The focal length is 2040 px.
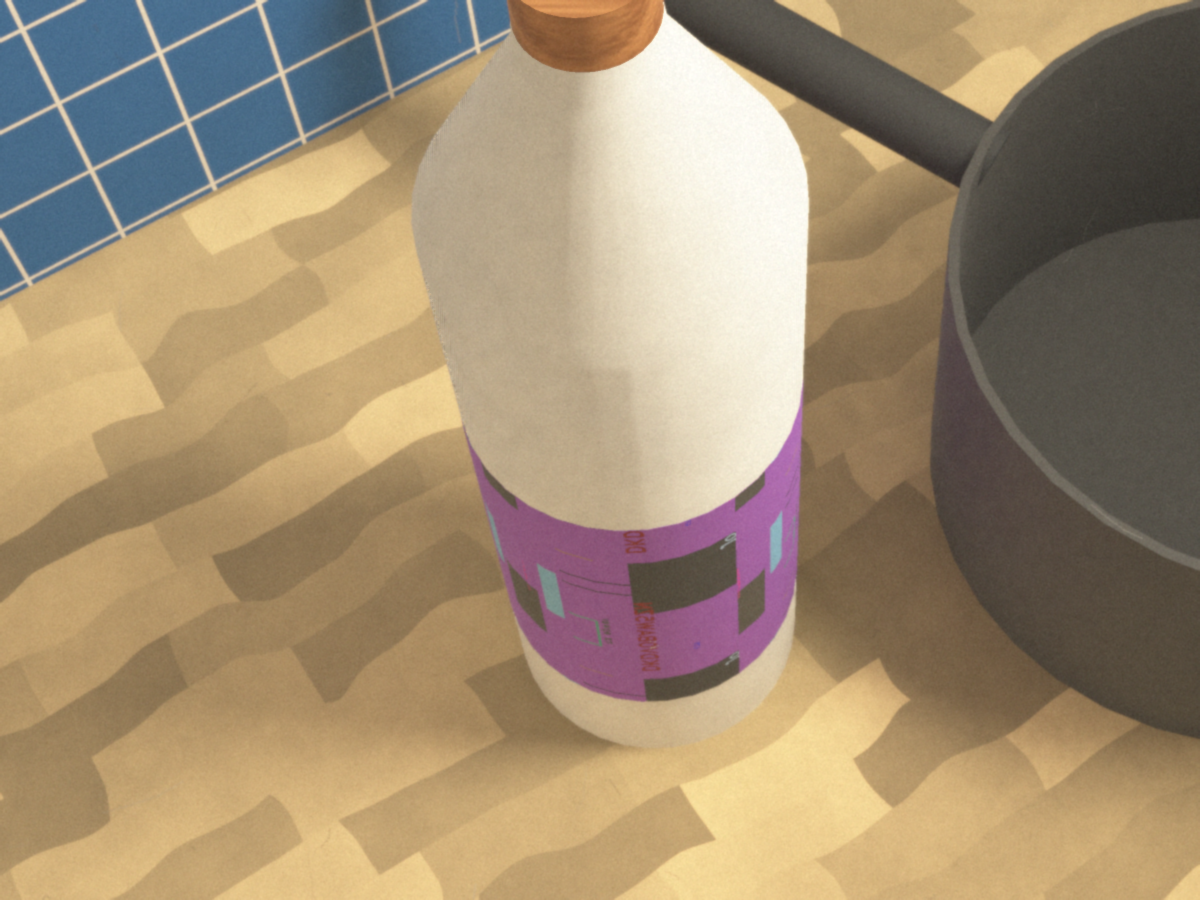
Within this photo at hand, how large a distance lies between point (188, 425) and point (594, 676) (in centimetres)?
19.3

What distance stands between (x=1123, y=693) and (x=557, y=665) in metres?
0.171

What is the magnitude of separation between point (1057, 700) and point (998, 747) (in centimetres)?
2.4

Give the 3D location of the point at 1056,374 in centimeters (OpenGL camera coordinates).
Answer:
(15.3, 2.5, -68.2)

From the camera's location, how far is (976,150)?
0.593 m

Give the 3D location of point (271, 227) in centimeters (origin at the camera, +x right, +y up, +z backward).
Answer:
(-11.9, 8.1, -73.8)

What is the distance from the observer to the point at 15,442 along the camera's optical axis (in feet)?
2.308

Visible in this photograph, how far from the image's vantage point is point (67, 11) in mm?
644

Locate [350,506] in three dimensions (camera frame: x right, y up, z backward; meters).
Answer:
(-0.083, -0.019, -0.682)

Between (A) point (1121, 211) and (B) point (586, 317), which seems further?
(A) point (1121, 211)

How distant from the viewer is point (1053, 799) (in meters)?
0.618

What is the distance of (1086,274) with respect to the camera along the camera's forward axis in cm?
70.0

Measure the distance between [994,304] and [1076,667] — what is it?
0.139 metres

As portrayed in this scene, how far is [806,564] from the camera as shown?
66.1 cm

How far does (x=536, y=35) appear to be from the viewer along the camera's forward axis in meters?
0.384

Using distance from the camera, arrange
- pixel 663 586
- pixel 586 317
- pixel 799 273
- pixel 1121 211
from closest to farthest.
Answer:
pixel 586 317 → pixel 799 273 → pixel 663 586 → pixel 1121 211

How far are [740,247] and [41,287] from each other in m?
0.384

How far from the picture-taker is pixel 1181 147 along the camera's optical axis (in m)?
0.672

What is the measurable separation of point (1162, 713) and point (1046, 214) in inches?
6.69

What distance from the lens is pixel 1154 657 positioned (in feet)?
1.912

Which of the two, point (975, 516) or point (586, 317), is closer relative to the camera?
point (586, 317)

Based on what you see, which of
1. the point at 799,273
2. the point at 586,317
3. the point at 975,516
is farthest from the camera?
the point at 975,516
